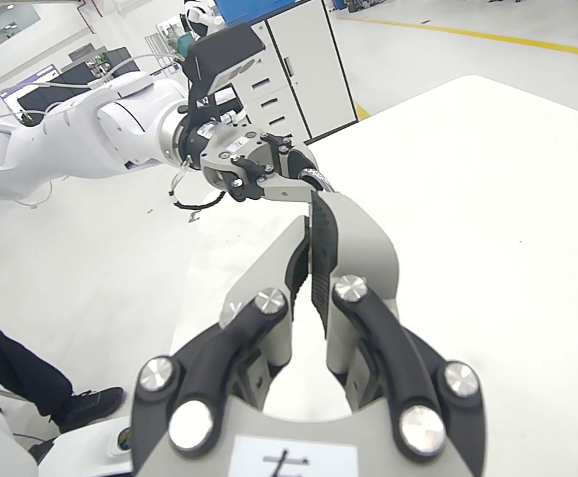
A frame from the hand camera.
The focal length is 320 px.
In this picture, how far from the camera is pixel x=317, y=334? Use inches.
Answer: 12.3in.
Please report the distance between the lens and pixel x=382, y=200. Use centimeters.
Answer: 41.6cm.
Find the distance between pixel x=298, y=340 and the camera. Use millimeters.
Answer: 318mm.
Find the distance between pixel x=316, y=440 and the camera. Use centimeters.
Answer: 6.6cm.
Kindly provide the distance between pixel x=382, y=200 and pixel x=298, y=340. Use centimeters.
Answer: 21.5cm.
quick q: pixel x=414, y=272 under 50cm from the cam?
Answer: Yes.
